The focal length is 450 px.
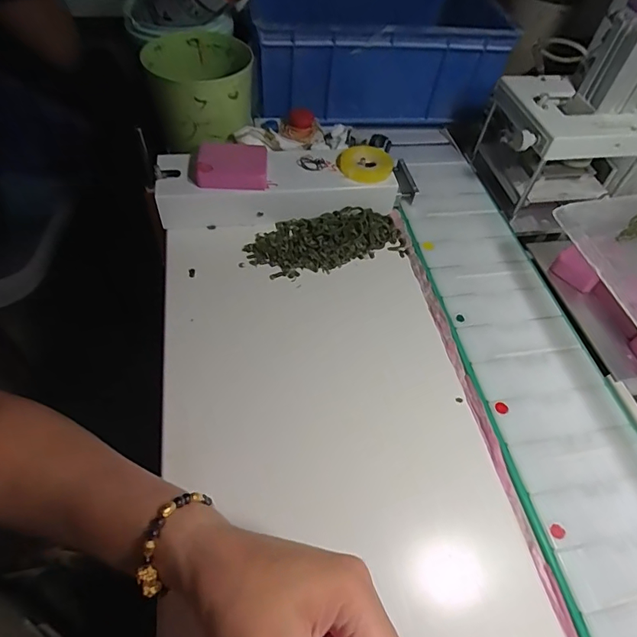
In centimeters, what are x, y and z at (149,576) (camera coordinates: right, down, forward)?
(-8.8, 13.4, 23.4)

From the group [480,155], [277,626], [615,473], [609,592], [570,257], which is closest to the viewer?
[277,626]

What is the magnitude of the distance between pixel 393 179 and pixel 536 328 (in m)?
0.213

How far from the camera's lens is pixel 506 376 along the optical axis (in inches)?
15.51

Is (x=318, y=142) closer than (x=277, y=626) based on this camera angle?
No

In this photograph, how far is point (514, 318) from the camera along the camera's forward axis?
43.3cm

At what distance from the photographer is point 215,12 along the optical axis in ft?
1.644

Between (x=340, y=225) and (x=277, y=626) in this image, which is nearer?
(x=277, y=626)

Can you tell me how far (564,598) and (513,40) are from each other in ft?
1.992

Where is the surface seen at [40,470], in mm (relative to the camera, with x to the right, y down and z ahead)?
(-164, 89, 265)

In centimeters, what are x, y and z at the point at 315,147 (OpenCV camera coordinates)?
(-0.4, -19.7, 51.8)

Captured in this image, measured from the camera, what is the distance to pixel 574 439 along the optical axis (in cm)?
36.3

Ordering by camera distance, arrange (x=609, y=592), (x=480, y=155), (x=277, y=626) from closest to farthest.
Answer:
(x=277, y=626), (x=609, y=592), (x=480, y=155)

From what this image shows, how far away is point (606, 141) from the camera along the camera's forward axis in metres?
0.461

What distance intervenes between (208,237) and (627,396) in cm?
44.1

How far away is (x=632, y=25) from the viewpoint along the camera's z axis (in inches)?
17.36

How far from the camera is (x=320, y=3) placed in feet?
2.209

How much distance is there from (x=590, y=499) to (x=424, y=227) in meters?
0.303

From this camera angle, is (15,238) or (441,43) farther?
(15,238)

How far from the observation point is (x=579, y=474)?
0.346 metres

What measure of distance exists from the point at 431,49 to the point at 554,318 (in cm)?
37.4

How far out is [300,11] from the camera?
651mm

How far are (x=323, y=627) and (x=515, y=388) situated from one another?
26.4 centimetres
